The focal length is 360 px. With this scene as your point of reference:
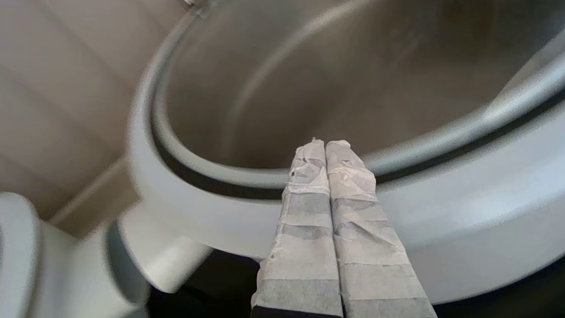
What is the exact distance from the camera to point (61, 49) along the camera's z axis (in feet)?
1.216

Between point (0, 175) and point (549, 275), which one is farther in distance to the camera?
point (0, 175)

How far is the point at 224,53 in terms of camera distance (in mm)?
337

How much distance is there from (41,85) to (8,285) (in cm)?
24.5

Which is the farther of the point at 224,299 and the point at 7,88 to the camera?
the point at 7,88

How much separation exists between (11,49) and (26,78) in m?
0.029

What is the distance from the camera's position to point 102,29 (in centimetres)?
37.9

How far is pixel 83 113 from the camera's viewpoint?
41.4 centimetres

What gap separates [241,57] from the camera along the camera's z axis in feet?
1.142

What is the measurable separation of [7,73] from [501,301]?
1.488 feet

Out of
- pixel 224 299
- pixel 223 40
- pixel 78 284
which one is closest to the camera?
pixel 78 284

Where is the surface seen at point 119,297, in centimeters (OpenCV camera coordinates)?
(-9.6, 8.2, 21.1)

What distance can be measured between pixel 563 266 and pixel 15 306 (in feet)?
0.981

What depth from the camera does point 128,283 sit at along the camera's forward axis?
0.732ft

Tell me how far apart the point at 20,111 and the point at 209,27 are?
0.226m

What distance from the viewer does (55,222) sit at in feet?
1.434

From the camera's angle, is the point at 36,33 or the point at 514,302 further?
the point at 36,33

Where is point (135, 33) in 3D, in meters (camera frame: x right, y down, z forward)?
(-0.159, -0.135, 0.396)

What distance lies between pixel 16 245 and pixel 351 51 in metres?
0.313

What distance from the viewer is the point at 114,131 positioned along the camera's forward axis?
1.447 ft

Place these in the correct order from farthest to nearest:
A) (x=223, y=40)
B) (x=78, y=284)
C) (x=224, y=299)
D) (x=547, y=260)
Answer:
(x=223, y=40)
(x=224, y=299)
(x=78, y=284)
(x=547, y=260)

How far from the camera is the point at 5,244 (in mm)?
235

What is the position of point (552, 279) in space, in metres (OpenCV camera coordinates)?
(0.145, 0.065, 0.183)
